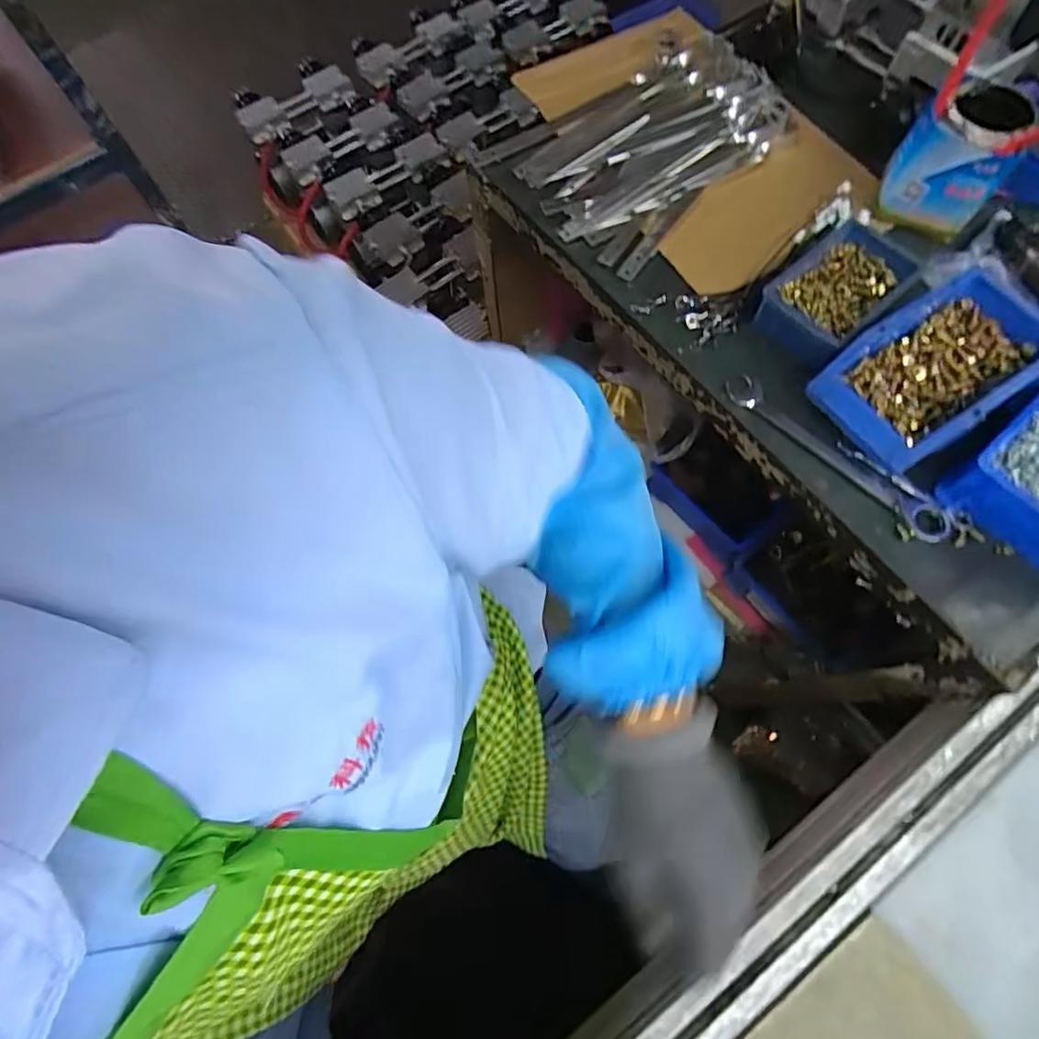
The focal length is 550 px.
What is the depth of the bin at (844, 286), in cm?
55.5
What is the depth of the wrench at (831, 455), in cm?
51.6
